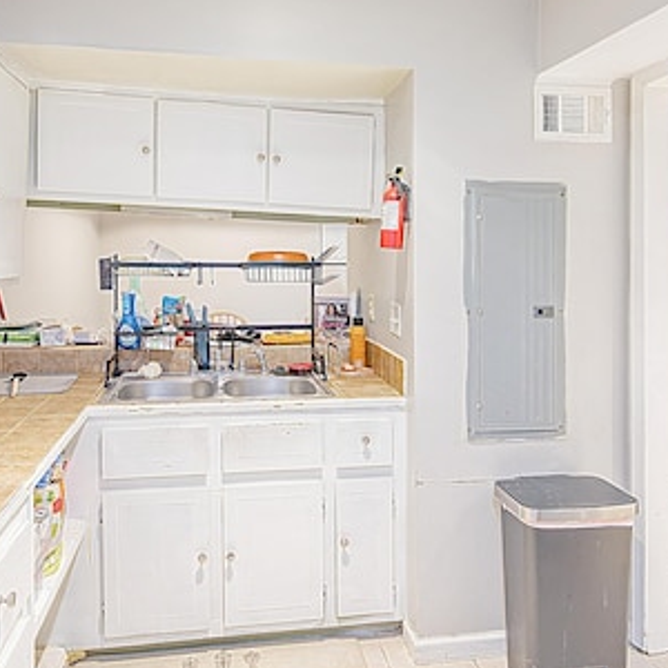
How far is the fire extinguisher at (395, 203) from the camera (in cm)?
279.9
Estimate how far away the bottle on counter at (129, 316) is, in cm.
326.2
